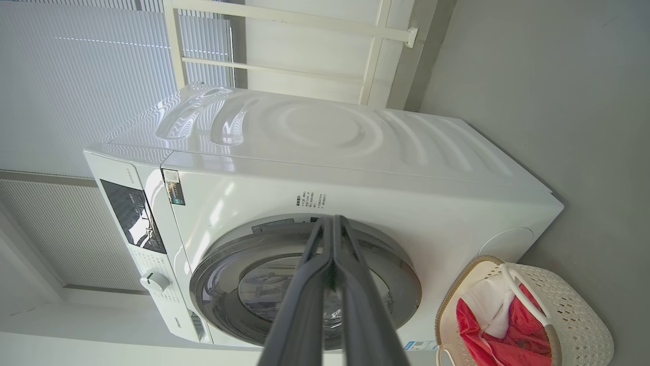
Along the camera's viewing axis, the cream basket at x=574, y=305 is 0.38m out.
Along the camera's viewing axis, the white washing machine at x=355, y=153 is 0.53m out.
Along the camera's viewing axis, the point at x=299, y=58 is 1.17m out.
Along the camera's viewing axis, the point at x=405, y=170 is 0.49m out.
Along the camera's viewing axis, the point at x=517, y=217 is 0.44m out.
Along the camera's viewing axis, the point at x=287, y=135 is 0.56m out.
